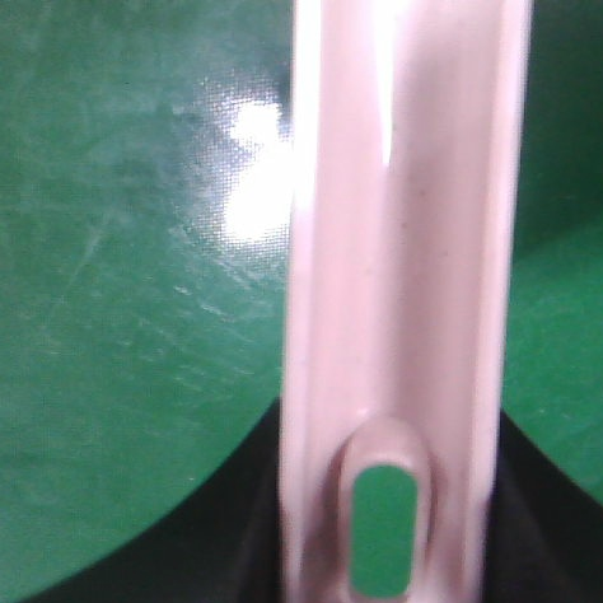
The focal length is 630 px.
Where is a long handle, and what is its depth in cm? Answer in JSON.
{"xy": [410, 85], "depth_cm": 9.8}
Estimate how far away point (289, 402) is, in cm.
9.4
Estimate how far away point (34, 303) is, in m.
0.205
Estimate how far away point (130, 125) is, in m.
0.175
